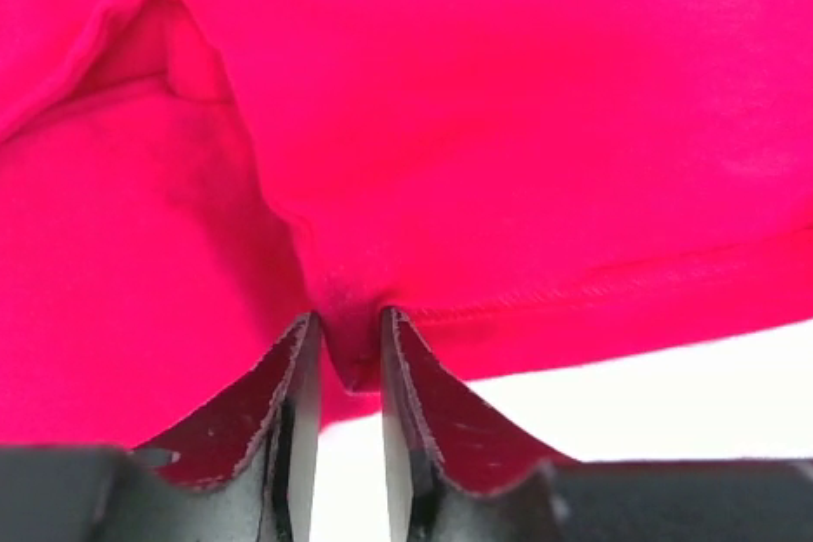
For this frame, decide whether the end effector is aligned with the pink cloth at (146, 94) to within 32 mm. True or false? false
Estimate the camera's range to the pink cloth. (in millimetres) 164 mm
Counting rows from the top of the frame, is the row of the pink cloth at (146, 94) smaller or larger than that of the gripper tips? smaller
